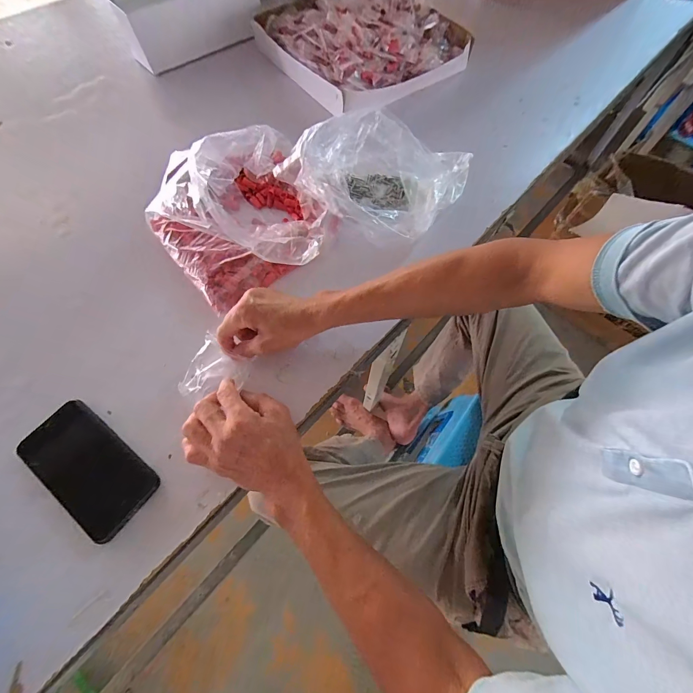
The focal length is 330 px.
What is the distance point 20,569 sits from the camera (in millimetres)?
349

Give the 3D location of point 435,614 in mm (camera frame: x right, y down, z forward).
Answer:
(83, 249, 317)

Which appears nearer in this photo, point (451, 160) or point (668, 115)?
point (451, 160)

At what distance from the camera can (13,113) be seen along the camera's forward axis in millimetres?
683

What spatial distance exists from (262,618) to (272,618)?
0.030 m

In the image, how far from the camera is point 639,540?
0.705 ft

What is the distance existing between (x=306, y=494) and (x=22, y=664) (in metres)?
0.293

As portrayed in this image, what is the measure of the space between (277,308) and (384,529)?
34.4 centimetres

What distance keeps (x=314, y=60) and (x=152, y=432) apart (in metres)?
0.710

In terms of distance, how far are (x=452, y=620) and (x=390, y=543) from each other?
0.122m

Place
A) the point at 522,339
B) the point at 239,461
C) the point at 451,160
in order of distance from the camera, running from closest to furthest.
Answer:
1. the point at 239,461
2. the point at 451,160
3. the point at 522,339

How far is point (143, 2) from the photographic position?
25.26 inches

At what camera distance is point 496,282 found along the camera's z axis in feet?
1.133

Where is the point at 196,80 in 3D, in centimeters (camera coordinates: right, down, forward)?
(-34.4, -61.2, 75.6)

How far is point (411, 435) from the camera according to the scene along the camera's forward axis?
2.922ft

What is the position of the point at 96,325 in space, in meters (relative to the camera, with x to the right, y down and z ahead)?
(-0.346, -0.030, 0.472)

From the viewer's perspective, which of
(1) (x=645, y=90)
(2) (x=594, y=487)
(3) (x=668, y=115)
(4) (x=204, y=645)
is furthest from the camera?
(3) (x=668, y=115)

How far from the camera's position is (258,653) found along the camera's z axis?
3.193 feet

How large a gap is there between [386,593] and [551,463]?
0.666 ft

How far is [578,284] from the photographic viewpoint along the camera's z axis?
0.973 ft

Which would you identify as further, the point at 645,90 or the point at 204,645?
the point at 645,90

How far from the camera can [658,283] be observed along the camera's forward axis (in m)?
0.243

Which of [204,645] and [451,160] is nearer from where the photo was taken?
[451,160]
